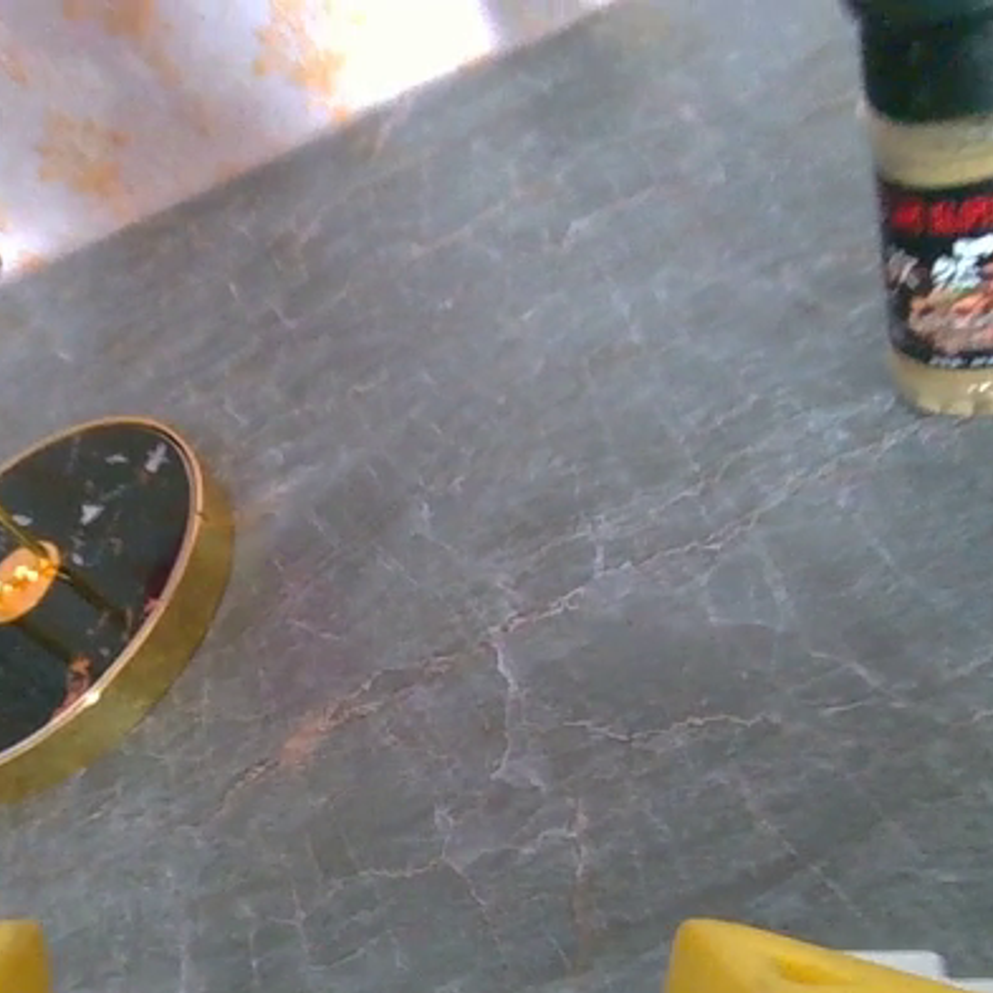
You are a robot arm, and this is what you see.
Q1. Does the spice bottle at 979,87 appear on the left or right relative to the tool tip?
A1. right

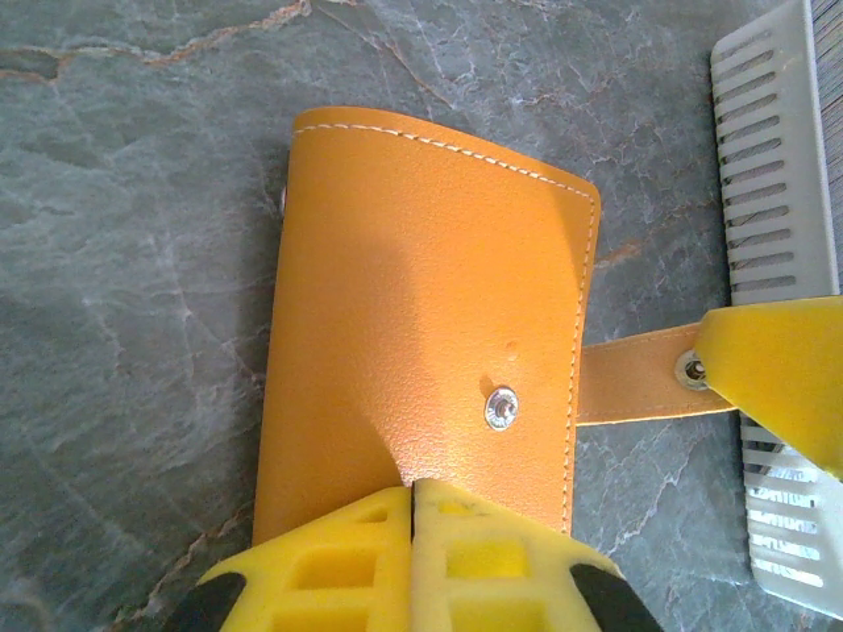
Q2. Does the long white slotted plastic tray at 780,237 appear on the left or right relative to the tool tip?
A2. right

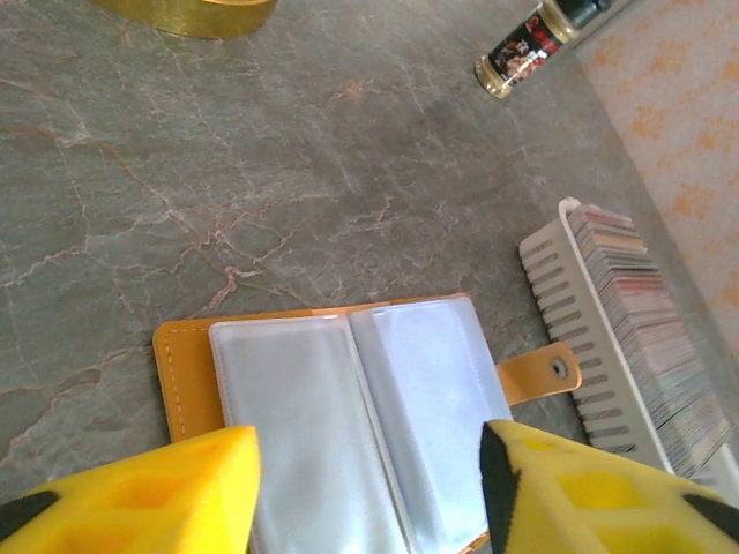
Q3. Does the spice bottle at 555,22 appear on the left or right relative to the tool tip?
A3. right

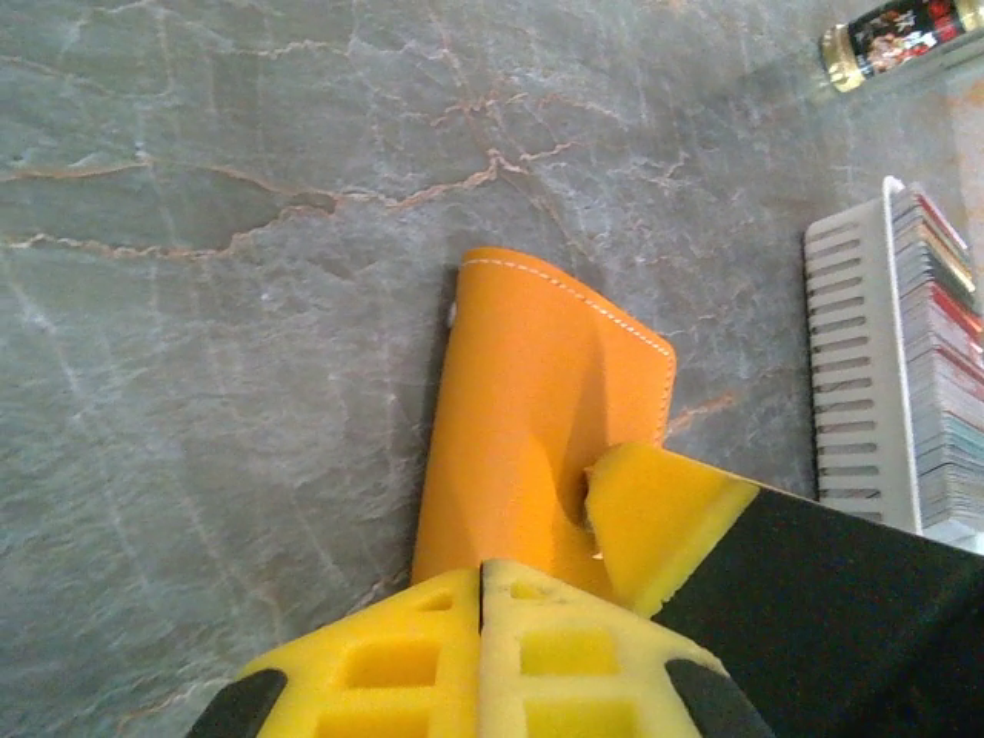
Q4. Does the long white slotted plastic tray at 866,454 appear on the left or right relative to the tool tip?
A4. right

